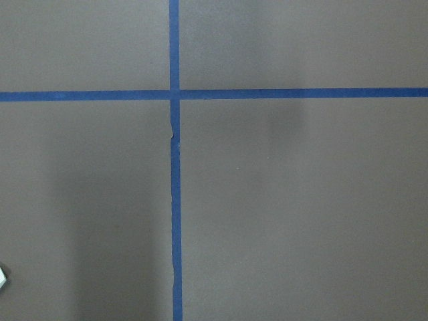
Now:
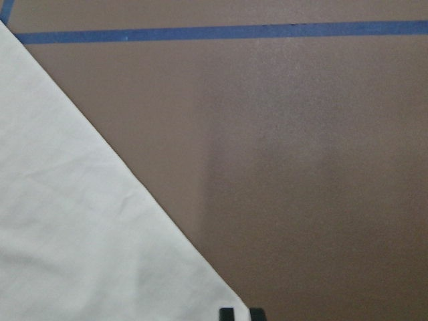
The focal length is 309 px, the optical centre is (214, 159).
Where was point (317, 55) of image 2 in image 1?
[26, 113]
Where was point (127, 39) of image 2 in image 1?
out of view
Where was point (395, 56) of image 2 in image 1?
[71, 114]
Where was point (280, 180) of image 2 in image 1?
[10, 192]
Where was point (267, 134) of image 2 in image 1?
[1, 165]
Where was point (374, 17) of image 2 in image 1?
[59, 86]
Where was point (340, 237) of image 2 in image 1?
[42, 219]
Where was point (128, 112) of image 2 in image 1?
out of view
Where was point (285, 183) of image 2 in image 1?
[12, 194]
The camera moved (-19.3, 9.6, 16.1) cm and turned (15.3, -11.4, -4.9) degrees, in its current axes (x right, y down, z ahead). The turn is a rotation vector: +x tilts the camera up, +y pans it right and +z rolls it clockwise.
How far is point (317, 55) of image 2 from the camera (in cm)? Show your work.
Same point in image 1: (26, 113)
Lens distortion: small
Corrected for the turn = (26, 113) rotated by (-15.3, 11.4, 4.9) degrees = (104, 185)
Shift in x = 104 - 317 = -213 px
Pixels from centre = 104 - 214 = -110 px
Depth = (focal length × move right - pixels from centre × move ahead) / shift = (309 × (-19.3) - (-110) × 16.1) / (-213) = (-5963.7 - (-1771)) / (-213) = -4192.7 / (-213) = 19.7 cm
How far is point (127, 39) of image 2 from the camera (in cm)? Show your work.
Same point in image 1: out of view, so can't triangulate
Depth ≈ 22.4 cm
